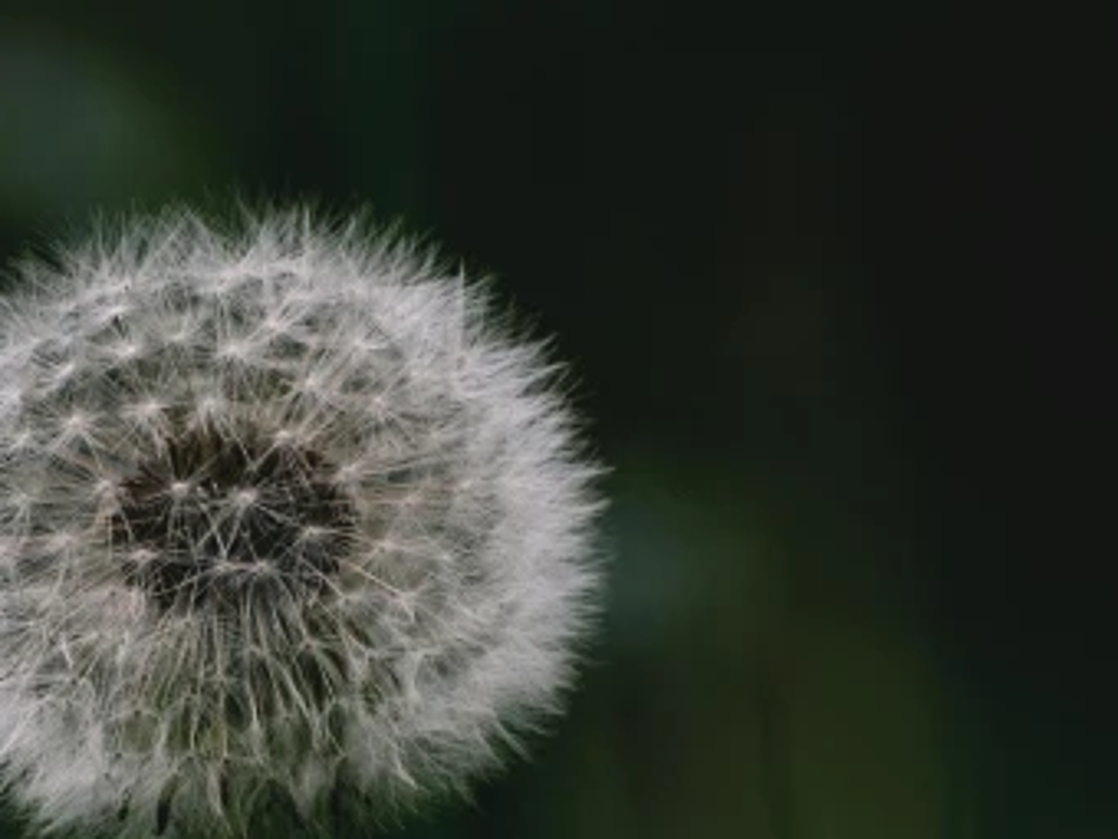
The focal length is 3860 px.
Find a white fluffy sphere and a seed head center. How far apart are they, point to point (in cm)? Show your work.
White fluffy sphere: pixel (231, 537), depth ≈ 23.6 cm
Seed head center: pixel (231, 521), depth ≈ 23.5 cm
Gap across the image ≈ 0.1 cm
Depth gap = 23.6 − 23.5 = 0.1 cm
Distance = √(gap across the image² + depth gap²) = √(0.1² + 0.1²) = 0.1 cm
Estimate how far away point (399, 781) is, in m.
0.237
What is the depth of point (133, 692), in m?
0.237
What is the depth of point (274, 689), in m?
0.235
